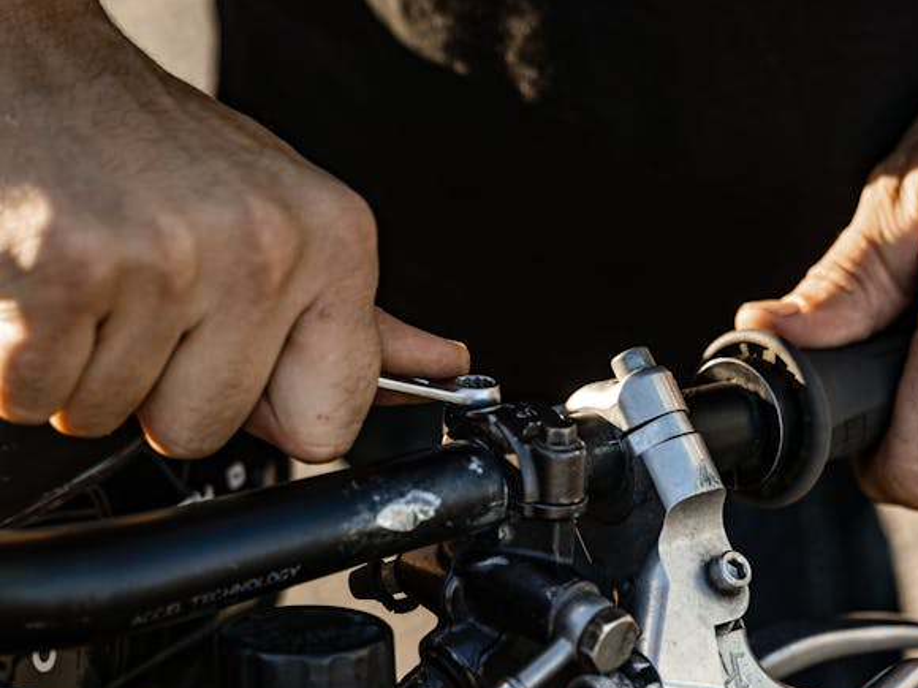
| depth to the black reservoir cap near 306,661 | 73 centimetres |
